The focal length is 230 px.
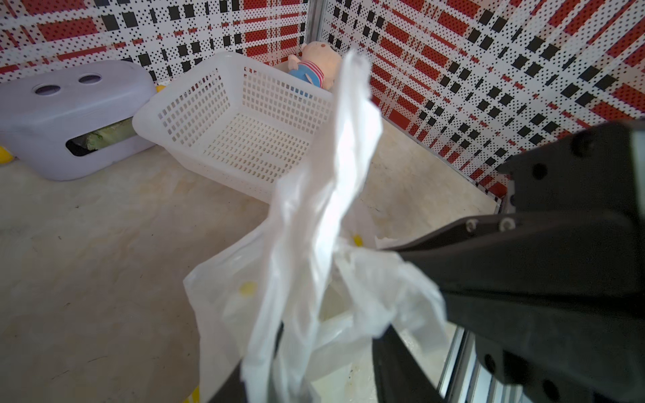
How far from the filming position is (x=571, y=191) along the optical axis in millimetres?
84

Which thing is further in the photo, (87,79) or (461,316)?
(87,79)

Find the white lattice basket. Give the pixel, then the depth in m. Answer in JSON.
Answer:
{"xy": [244, 132], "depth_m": 0.499}

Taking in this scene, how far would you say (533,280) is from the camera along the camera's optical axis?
66 millimetres

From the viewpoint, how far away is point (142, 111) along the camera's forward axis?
0.339m

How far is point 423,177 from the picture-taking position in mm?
571

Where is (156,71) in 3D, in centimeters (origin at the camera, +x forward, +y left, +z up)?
(48.4, 36.3, 25.6)

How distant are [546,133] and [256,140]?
66.0 cm

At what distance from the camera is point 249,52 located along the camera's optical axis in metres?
0.622

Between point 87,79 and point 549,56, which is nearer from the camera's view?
point 87,79

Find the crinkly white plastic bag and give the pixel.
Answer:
(314, 216)

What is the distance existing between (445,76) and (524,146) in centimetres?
25.2

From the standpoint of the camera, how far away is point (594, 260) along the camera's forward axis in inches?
2.40

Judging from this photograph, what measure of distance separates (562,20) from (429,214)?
41.1cm

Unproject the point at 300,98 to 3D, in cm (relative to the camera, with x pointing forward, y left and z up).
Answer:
(48.7, 5.3, 20.2)

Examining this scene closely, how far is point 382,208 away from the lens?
0.488 meters

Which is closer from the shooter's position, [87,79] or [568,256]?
[568,256]

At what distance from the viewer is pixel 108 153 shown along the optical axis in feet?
1.217

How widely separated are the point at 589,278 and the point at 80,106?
502mm
